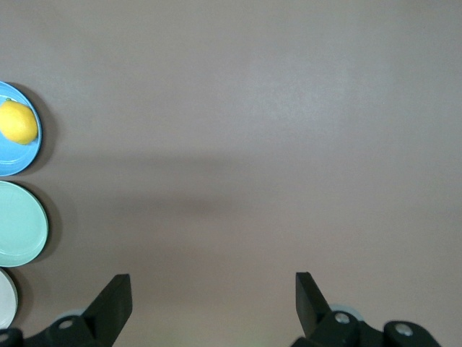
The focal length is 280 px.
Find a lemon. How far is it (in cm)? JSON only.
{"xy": [19, 121], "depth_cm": 52.9}
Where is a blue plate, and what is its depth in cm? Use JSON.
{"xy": [14, 155], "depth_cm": 58.8}
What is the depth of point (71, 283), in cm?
64.8
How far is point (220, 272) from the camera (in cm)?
62.4
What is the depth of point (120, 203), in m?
0.61
